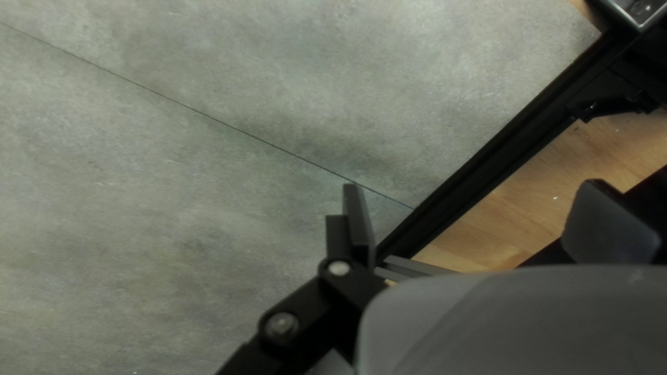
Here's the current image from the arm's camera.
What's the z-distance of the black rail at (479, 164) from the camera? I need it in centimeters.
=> 26.9 cm.
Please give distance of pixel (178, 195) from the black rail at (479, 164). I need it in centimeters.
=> 21.7 cm.
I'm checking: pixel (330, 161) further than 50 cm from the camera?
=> Nope.
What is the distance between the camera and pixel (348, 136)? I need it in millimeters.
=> 247 mm.
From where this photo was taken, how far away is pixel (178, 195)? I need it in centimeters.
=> 26.7 cm.
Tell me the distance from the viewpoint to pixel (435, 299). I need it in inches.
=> 3.0 in.
